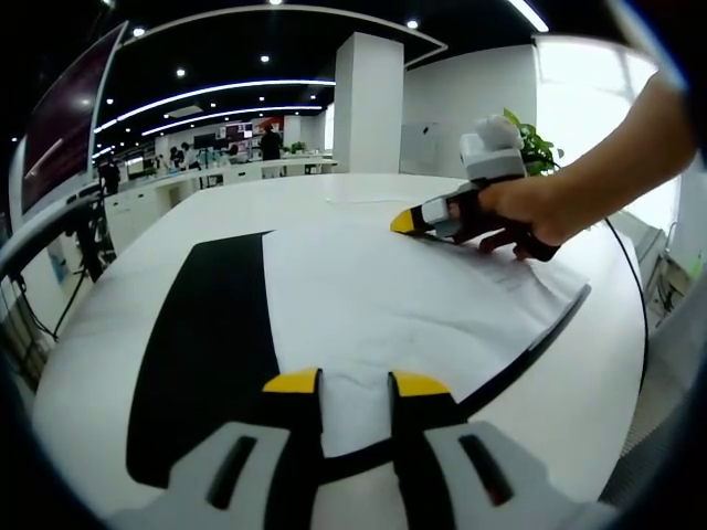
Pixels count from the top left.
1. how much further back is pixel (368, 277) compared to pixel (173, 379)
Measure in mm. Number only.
109
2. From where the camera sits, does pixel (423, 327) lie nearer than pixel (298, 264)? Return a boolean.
True
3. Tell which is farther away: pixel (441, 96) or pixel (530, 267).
pixel (441, 96)
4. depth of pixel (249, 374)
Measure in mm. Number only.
116
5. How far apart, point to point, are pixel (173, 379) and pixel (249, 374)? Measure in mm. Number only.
55
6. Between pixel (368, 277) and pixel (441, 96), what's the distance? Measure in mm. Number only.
3564
